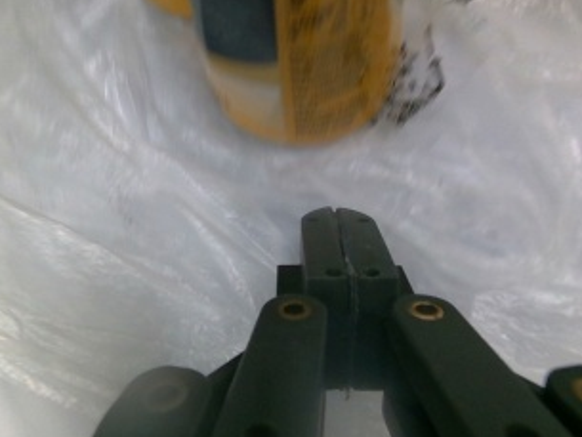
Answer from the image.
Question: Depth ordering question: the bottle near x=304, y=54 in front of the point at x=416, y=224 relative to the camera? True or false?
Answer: True.

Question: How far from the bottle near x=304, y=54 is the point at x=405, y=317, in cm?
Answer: Roughly 6.4 cm.

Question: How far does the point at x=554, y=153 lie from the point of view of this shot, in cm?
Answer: Roughly 12.3 cm.

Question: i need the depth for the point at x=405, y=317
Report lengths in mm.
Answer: Roughly 69 mm.

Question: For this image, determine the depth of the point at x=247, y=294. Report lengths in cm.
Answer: Roughly 11.4 cm.

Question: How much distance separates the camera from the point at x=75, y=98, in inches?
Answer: Roughly 5.6 in.

